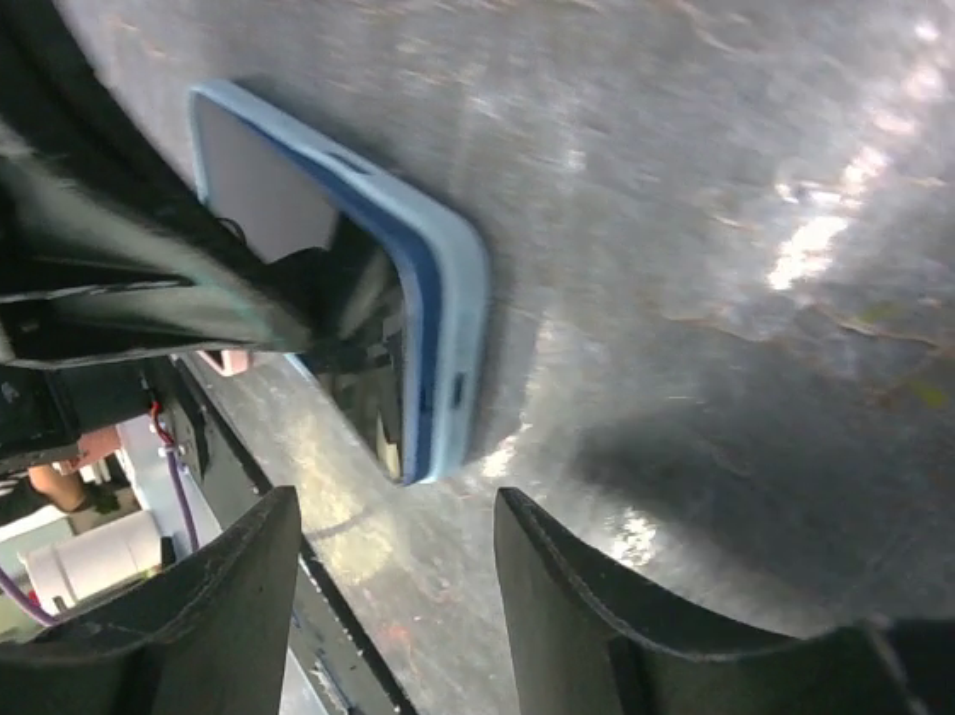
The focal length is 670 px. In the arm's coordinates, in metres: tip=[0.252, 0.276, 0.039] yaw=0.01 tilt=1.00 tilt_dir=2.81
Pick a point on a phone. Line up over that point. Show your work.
Phone: at (283, 186)
Where the gripper would land: (509, 453)
Error right in the image ~ -0.077 m
Error up in the image ~ 0.052 m
Image right, in the arm's axes = (cos(yaw), sin(yaw)) = (cos(0.01), sin(0.01)) = (1.000, 0.010)
Image up, in the arm's axes = (-sin(yaw), cos(yaw)) = (-0.010, 1.000)
Move = error right * image right + error up * image up = -0.077 * (1.000, 0.010) + 0.052 * (-0.010, 1.000) = (-0.078, 0.051) m
Target = tip + move = (0.252, 0.276) + (-0.078, 0.051) = (0.174, 0.327) m
Distance to move = sqrt((-0.078)**2 + 0.051**2) = 0.093 m
Already lined up (within 0.02 m)? 0.093 >= 0.02, so no
